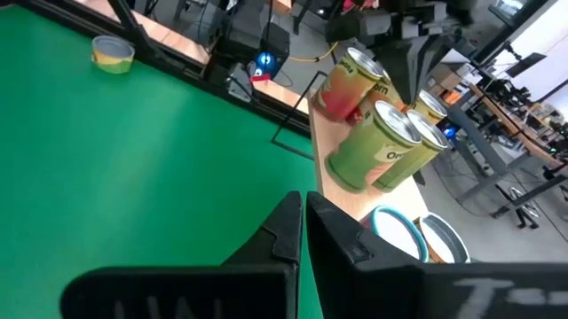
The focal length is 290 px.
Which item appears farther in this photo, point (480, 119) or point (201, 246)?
point (480, 119)

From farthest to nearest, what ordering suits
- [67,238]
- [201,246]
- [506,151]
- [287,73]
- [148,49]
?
[506,151]
[287,73]
[148,49]
[201,246]
[67,238]

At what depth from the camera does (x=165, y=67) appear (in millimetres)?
572

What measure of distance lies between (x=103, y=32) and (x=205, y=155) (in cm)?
31.7

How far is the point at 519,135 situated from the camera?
9.480 feet

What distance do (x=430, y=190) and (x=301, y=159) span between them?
2694 millimetres

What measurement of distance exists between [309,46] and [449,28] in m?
3.752

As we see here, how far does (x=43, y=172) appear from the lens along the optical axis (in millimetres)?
338

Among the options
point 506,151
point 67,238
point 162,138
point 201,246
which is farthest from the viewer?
point 506,151

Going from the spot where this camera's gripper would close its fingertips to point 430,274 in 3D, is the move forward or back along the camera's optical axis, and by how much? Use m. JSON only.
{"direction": "back", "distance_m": 0.074}

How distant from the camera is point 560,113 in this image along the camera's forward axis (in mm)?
3276

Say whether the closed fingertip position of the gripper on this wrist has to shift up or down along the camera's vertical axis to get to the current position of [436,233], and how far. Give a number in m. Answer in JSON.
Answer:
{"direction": "down", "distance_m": 0.060}

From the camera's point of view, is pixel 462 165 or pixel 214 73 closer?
pixel 214 73

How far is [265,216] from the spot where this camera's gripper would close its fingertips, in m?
0.367

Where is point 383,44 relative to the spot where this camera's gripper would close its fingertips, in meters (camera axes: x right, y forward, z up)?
(0.093, 0.184, 0.135)

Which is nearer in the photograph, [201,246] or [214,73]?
[201,246]

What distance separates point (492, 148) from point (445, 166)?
0.508 metres

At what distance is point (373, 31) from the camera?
0.811 feet

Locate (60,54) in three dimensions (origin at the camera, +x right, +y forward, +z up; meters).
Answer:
(-0.366, 0.473, 0.173)

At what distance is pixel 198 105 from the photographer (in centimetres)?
56.6

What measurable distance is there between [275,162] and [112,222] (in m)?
0.304

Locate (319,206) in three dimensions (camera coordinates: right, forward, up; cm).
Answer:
(1.1, 9.1, -1.5)

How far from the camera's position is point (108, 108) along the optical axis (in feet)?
1.472

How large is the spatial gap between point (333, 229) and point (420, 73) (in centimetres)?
29.4

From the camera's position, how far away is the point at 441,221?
31.3cm

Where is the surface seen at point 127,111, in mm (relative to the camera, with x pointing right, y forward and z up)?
(-250, 464, 78)

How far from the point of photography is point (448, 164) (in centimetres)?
351.8
